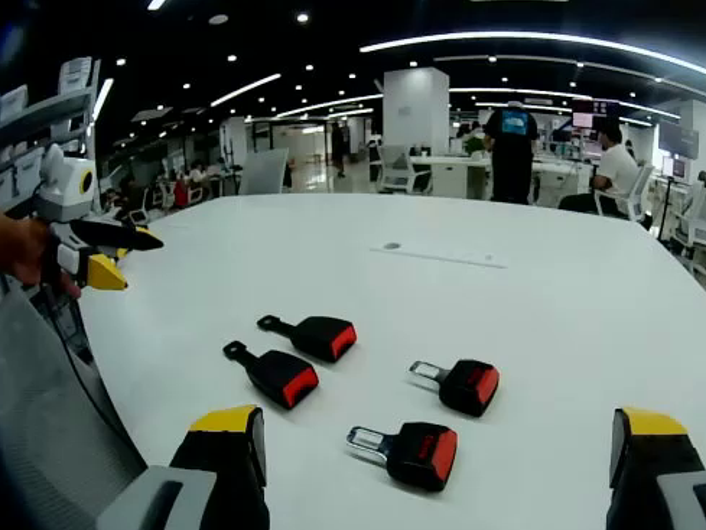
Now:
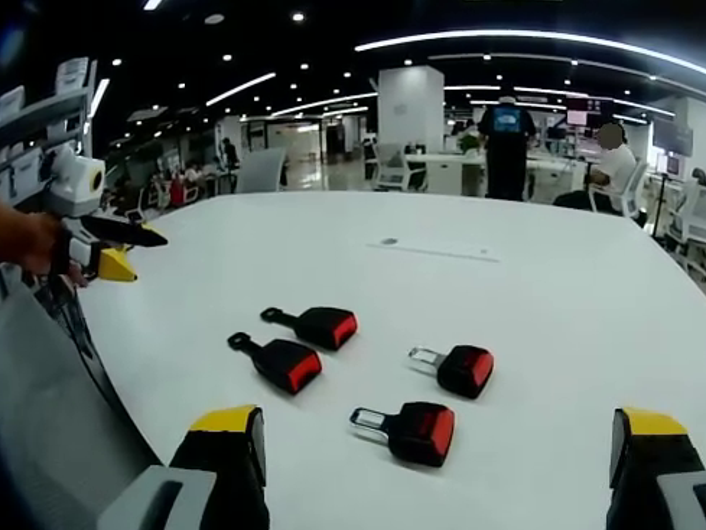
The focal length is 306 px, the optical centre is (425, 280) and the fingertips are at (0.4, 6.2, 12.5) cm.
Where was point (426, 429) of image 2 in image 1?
[427, 453]
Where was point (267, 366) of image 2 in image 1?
[263, 379]
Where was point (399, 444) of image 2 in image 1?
[398, 467]
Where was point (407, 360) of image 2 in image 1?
[408, 375]
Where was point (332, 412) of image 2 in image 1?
[329, 429]
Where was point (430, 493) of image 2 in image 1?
[429, 515]
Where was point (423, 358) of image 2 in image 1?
[425, 373]
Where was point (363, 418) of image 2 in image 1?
[360, 437]
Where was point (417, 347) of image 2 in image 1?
[419, 361]
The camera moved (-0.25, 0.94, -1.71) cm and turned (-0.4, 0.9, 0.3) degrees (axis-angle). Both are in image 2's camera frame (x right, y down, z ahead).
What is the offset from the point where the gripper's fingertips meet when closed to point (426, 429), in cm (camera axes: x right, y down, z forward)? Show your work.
In image 1: (427, 453)
Lens distortion: too large to triangulate
Estimated depth ≈ 22.0 cm
Right of the camera ≈ 0.1 cm
Down from the camera ≈ 11.7 cm
From the fingertips = (right, down, depth) - fingertips = (0.1, 11.7, 22.0) - (0.4, 6.2, 12.5) = (-0.3, 5.5, 9.5) cm
Between the fingers? no
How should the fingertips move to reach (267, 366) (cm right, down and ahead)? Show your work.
In image 1: (263, 379)
Lens distortion: too large to triangulate
Estimated depth ≈ 28.0 cm
Right of the camera ≈ -16.4 cm
Down from the camera ≈ 8.9 cm
From the fingertips = (right, down, depth) - fingertips = (-16.4, 8.9, 28.0) - (0.4, 6.2, 12.5) = (-16.8, 2.7, 15.5) cm
Between the fingers? no
